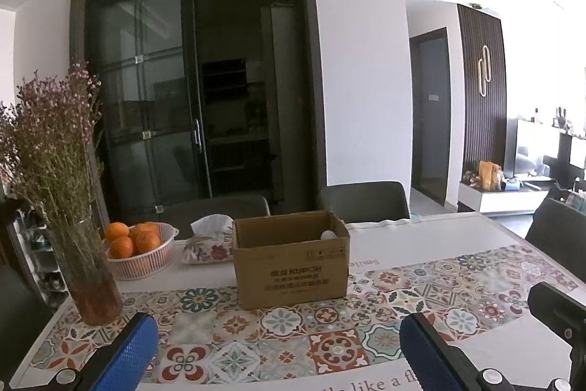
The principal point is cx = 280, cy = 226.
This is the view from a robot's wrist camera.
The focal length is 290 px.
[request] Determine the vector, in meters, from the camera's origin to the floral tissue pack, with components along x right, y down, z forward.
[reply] (-0.196, 0.028, 0.804)
